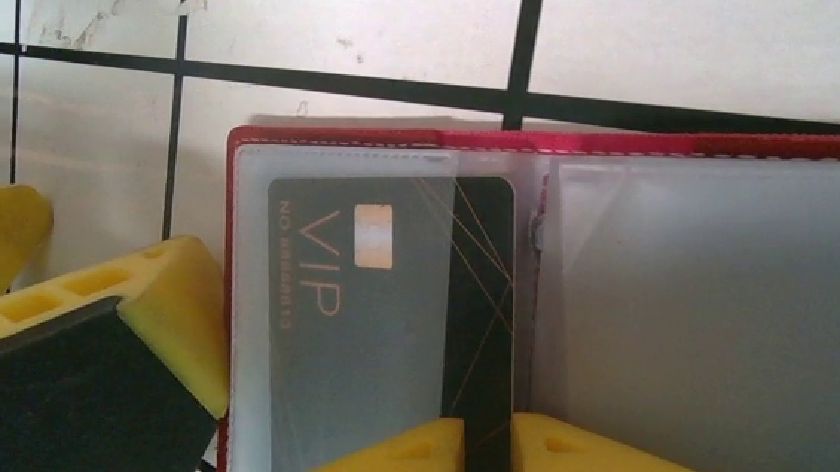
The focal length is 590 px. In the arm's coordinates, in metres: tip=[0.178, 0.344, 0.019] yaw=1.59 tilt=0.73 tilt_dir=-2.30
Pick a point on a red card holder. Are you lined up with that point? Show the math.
Red card holder: at (595, 142)
Spot straight below the gripper: (503, 439)
Offset right in the picture ≈ 0.017 m
Offset up in the picture ≈ 0.048 m
Picture right, in the arm's axes = (cos(yaw), sin(yaw)) = (cos(1.59), sin(1.59)) = (-0.019, 1.000)
Picture up, in the arm's axes = (-sin(yaw), cos(yaw)) = (-1.000, -0.019)
Move = offset right · picture right + offset up · picture up = 0.017 · (-0.019, 1.000) + 0.048 · (-1.000, -0.019) = (-0.048, 0.016) m
Goal = tip + move = (0.178, 0.344) + (-0.048, 0.016) = (0.130, 0.360) m
Distance to move = √((-0.048)² + 0.016²) = 0.051 m
Lined up (within 0.02 m)? 0.051 ≥ 0.02, so no
